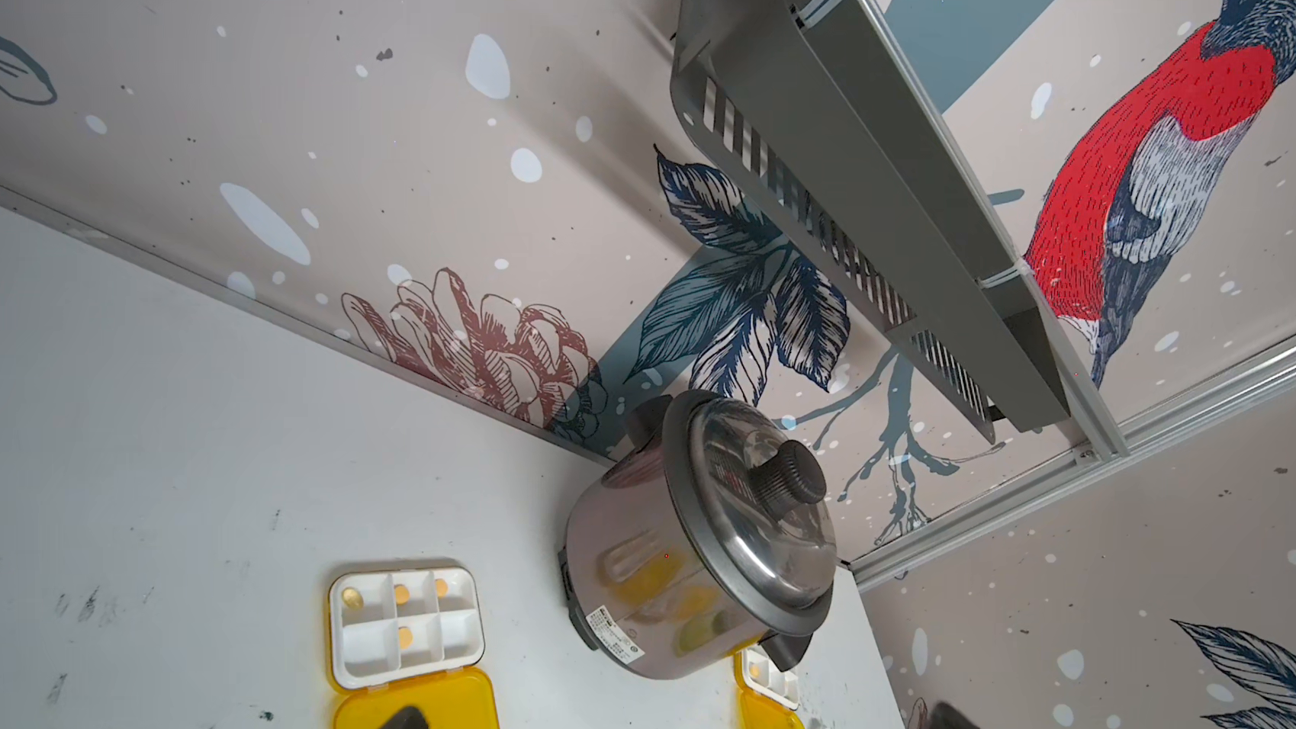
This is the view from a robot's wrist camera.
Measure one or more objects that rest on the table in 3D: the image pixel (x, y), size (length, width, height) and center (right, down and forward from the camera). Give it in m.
- white compartment tray: [386, 627]; [0.088, 0.067, 0.021]; [-0.161, 0.165, 0.333] m

